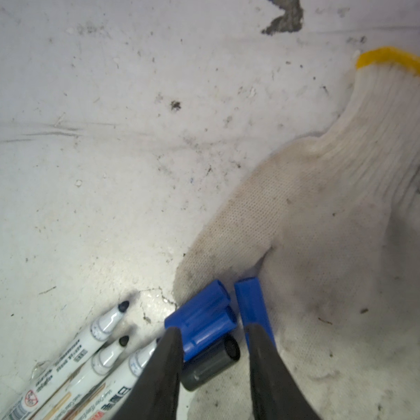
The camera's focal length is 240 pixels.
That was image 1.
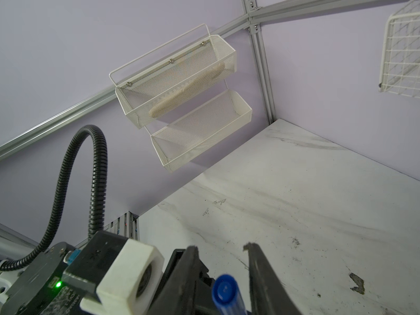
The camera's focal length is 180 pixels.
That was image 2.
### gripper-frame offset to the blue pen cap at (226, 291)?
0.1 in to the right, 0.1 in down, 0.6 in back

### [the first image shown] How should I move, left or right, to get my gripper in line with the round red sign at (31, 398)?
left

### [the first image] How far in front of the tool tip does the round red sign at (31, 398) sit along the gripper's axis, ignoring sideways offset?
approx. 0.6 in

